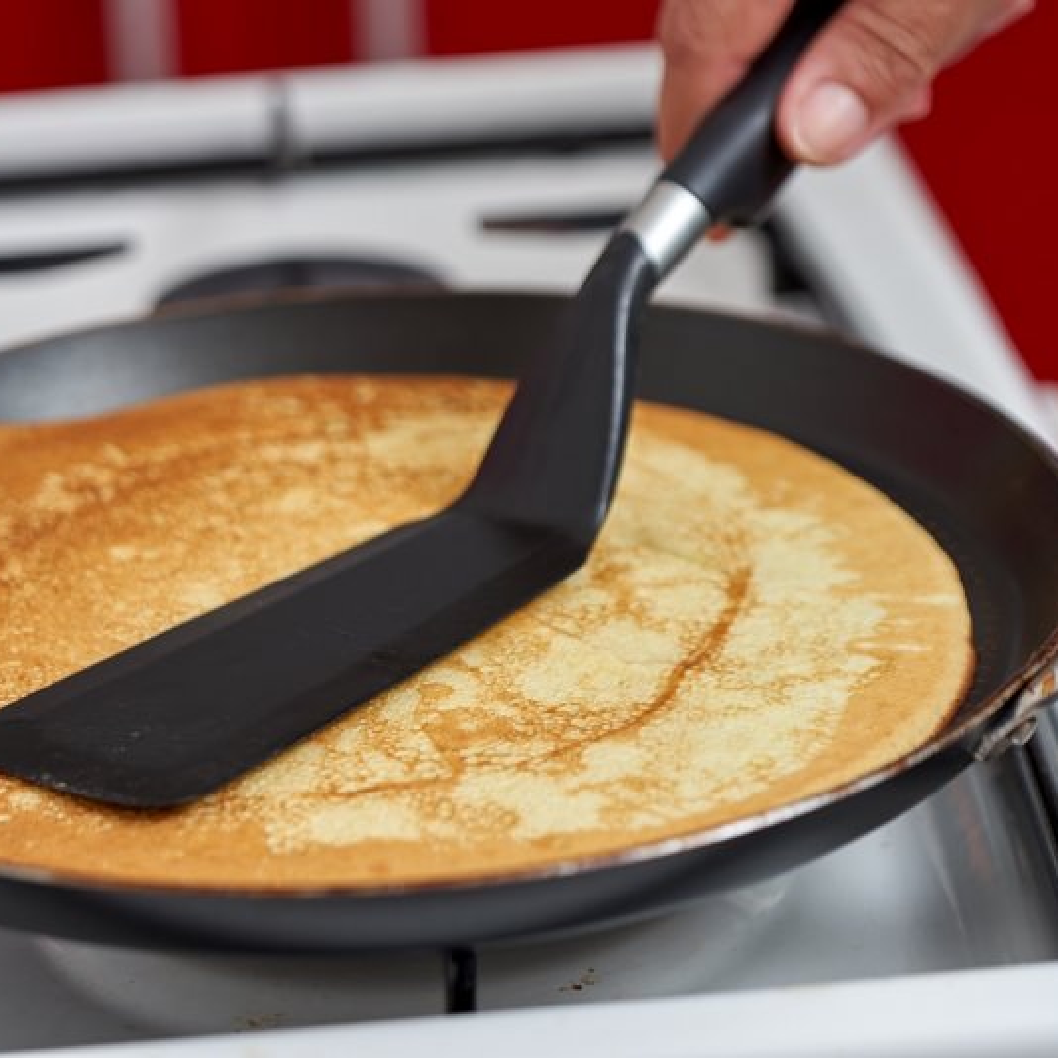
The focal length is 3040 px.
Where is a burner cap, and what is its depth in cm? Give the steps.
Position in the image: (298, 278)
Edges: (157, 300), (434, 276)
Apparent size = √((434 - 157)² + (300 - 276)²) = 278 px
Actual size ≈ 6.7 cm
Distance from the camera = focal length · actual size / apparent size = 3040 · 6.7 / 278 = 73.3 cm
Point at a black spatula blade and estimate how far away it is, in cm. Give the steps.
Position in the image: (270, 662)
Edges: (2, 769), (585, 543)
Apparent size = √((585 - 2)² + (769 - 543)²) = 625 px
Actual size ≈ 10.4 cm
Distance from the camera = focal length · actual size / apparent size = 3040 · 10.4 / 625 = 50.6 cm
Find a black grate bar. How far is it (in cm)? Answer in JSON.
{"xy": [131, 173], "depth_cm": 80.1}
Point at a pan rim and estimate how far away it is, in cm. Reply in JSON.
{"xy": [379, 892], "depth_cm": 43.3}
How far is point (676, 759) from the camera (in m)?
0.486
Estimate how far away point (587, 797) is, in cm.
47.5
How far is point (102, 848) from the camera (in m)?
0.466
